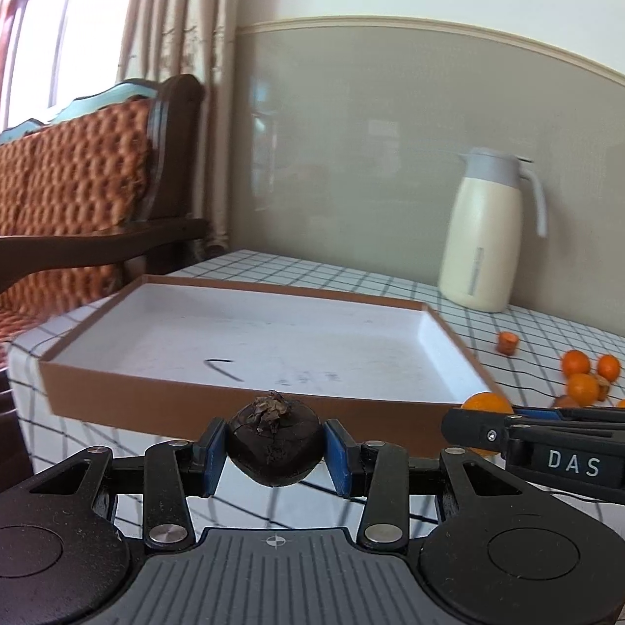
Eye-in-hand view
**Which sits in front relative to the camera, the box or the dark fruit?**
The dark fruit.

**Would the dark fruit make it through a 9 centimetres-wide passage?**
Yes.

